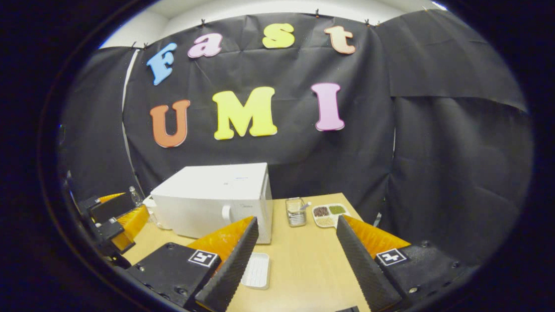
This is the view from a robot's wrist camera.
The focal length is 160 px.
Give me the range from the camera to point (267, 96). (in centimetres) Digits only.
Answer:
84.2
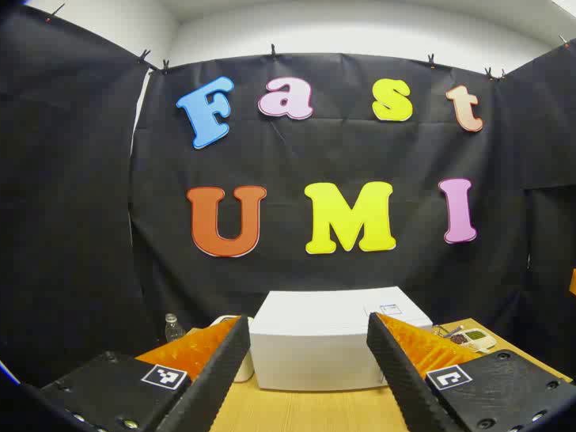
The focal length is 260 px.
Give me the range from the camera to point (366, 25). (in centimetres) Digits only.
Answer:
91.3
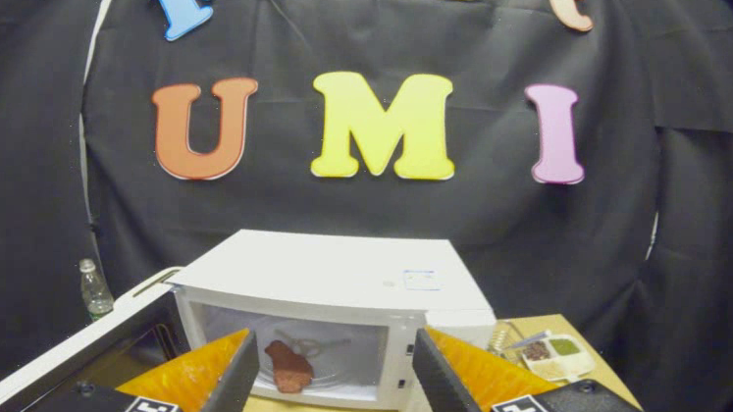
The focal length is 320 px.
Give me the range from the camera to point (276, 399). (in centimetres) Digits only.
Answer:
41.8
